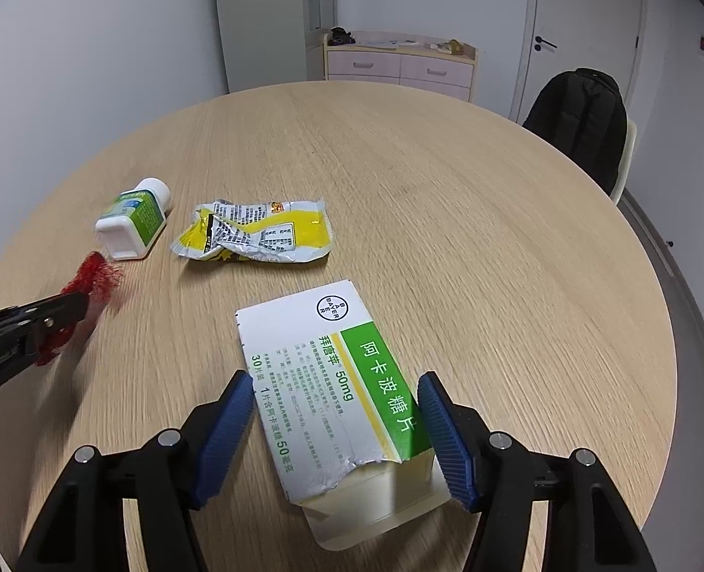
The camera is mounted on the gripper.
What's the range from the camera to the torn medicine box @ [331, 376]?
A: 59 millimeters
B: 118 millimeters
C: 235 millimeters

B

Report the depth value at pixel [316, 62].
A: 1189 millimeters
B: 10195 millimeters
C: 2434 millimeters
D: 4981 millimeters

A

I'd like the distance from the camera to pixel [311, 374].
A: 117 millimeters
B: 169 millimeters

A

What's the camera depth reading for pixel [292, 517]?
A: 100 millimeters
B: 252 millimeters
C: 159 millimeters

A

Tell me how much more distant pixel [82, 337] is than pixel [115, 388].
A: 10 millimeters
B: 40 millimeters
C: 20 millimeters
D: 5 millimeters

C

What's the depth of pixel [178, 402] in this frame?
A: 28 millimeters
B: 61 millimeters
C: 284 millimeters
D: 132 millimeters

D

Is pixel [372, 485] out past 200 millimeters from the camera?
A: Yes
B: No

B

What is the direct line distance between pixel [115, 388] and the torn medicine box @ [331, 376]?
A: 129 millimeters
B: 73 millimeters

A

